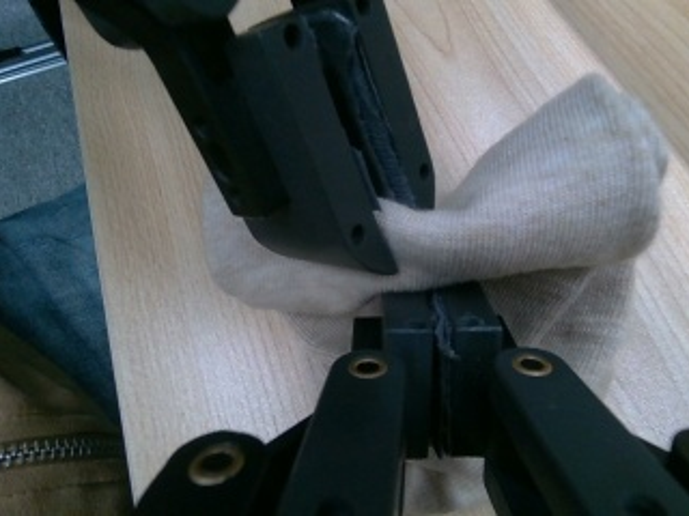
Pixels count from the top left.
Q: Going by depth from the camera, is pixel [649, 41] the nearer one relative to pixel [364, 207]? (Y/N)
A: N
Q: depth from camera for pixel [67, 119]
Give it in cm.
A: 99.7
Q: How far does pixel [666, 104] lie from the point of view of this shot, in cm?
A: 13.8
